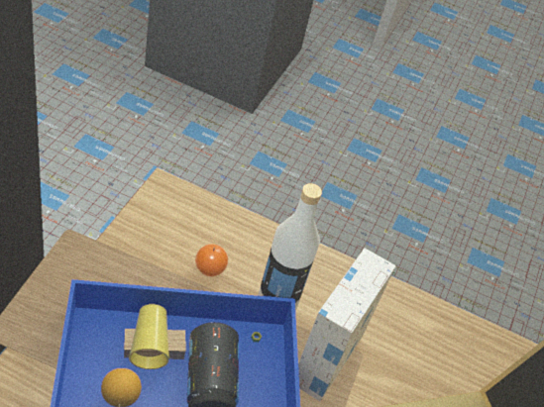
> Pick the nearer of the point at (285, 7) and the box at (342, 323).
The box at (342, 323), by the look of it.
> I need the depth offset of the point at (273, 45) relative to the jar at (213, 372), please.
Looks like 1.48 metres.
> Find which of the point at (340, 183) and the point at (159, 346) lies farther from the camera.
I'd go with the point at (340, 183).
> distance from camera to the bottle at (293, 250)?
Approximately 1.33 metres.
> How far does the cup at (151, 338) lie from the point of view of this shot?
Maybe 1.32 metres.
> the depth at the point at (180, 356)?
I'd estimate 1.37 metres.
> I'd like the distance from the camera to the point at (46, 355).
Around 1.34 metres.
